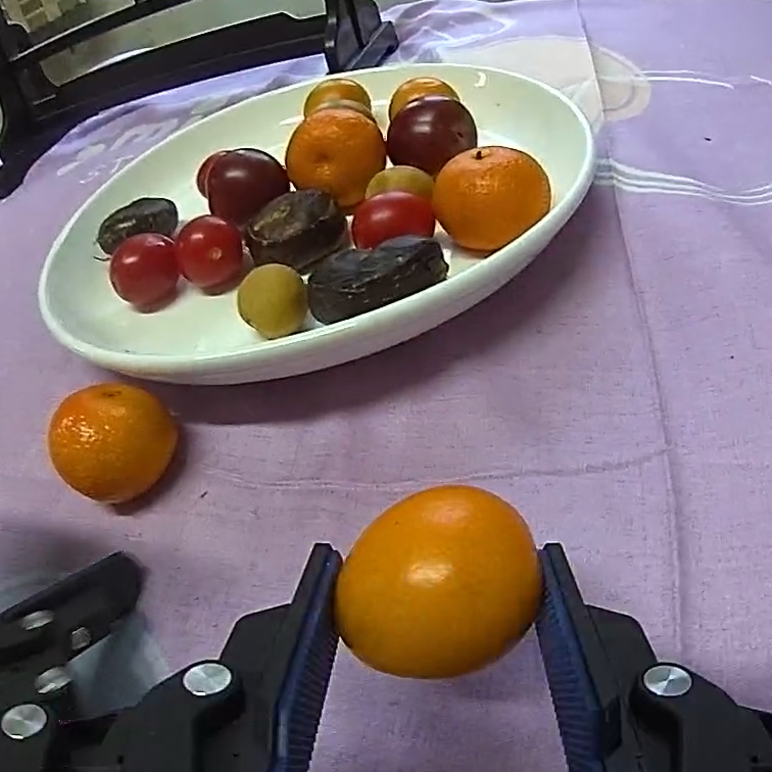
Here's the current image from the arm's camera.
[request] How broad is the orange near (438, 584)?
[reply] 0.035 meters
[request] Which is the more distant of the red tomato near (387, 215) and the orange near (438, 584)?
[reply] the red tomato
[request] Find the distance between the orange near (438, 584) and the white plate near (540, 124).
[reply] 0.242 meters
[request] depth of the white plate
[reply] 0.274 meters
